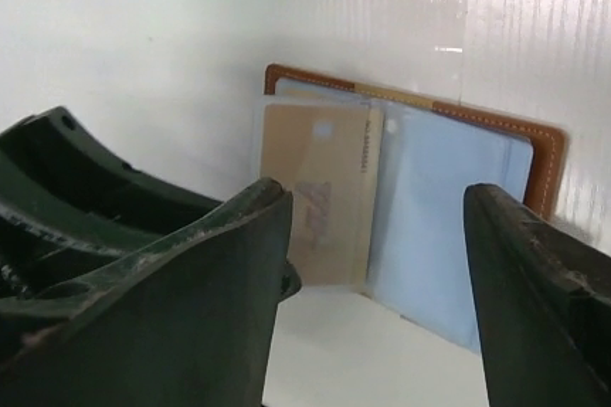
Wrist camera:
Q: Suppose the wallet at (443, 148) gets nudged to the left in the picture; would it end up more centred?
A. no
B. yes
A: B
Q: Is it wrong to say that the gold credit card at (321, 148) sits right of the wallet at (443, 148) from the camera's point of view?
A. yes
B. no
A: A
